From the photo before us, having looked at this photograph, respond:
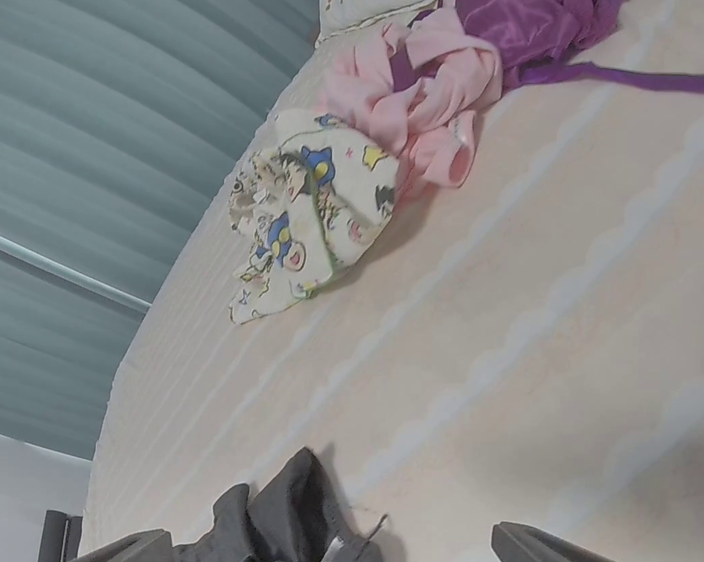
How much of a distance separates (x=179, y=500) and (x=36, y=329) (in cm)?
182.3

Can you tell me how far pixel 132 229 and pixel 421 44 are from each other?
1559mm

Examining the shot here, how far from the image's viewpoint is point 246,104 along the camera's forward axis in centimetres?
138.8

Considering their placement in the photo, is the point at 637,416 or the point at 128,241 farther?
the point at 128,241

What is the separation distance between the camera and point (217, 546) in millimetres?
220

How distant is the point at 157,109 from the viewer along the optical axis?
50.05 inches

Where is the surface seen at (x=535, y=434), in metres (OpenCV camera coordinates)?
(0.084, 0.065, 0.138)

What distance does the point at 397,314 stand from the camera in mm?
243

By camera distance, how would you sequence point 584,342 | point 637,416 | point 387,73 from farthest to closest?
point 387,73 > point 584,342 > point 637,416

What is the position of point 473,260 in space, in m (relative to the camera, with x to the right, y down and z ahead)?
(0.076, -0.014, 0.218)

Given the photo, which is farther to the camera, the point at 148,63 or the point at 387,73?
the point at 148,63

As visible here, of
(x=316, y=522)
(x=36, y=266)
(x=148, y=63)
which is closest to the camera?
(x=316, y=522)

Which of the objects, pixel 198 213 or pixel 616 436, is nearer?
pixel 616 436

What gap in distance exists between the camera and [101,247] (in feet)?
4.694

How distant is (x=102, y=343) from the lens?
1634 mm

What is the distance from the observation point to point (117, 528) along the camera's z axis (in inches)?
19.71

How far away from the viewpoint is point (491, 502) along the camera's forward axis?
0.134 metres

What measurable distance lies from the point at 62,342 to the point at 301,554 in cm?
206.6

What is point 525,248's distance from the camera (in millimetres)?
194

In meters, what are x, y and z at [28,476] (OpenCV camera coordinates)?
(-2.189, 1.205, 1.539)

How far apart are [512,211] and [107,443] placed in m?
1.276

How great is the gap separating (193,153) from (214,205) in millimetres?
468

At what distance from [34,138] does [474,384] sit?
178.2cm
